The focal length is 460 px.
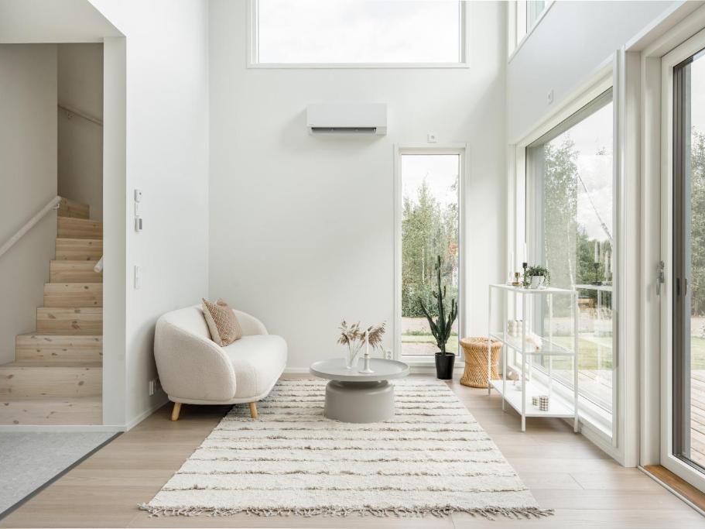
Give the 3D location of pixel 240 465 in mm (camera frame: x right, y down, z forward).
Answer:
(-566, 1011, 2313)

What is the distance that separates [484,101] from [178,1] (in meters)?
2.82

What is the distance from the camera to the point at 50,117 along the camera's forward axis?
364 cm

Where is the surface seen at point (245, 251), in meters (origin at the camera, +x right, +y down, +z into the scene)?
(-1.03, -0.13, 4.43)

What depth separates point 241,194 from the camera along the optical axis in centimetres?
443

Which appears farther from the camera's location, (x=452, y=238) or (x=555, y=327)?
(x=452, y=238)

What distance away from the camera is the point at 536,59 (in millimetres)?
3600

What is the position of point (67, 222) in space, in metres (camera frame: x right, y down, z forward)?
(-2.35, -0.34, 3.78)

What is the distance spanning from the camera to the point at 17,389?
9.86ft

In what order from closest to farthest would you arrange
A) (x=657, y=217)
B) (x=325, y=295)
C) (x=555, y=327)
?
1. (x=657, y=217)
2. (x=555, y=327)
3. (x=325, y=295)

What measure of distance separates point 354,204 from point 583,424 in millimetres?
2634

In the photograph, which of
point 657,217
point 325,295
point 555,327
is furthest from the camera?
point 325,295

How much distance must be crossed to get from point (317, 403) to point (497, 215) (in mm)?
2466

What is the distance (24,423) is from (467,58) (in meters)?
4.59

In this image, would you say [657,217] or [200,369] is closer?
[657,217]

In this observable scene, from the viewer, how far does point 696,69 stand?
2131mm

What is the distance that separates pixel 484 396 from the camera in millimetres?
3626

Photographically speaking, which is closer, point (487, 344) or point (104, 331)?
point (104, 331)

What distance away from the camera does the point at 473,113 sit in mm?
4429

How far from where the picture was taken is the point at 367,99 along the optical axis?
14.5 ft

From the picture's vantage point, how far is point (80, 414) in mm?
2847

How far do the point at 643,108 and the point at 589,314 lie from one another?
1328mm

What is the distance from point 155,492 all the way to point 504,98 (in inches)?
167
